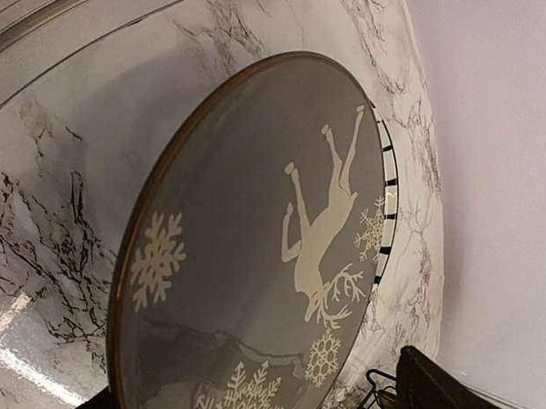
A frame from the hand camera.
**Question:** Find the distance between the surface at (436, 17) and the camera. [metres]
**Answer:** about 0.242 m

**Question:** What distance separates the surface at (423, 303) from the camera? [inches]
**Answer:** about 16.4 in

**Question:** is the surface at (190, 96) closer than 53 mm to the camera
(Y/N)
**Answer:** N

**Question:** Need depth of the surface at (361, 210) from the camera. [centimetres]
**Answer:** about 19.3 cm

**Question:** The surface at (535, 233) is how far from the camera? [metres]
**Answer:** about 0.304 m

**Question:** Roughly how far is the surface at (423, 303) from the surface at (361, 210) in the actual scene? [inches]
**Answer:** about 12.8 in

